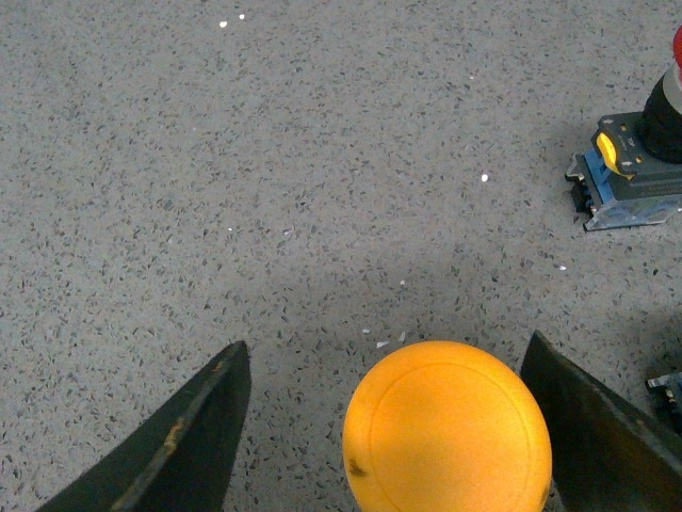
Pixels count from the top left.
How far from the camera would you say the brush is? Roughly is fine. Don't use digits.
brush not visible

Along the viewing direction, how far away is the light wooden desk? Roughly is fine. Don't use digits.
not in frame

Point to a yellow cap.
(x=448, y=431)

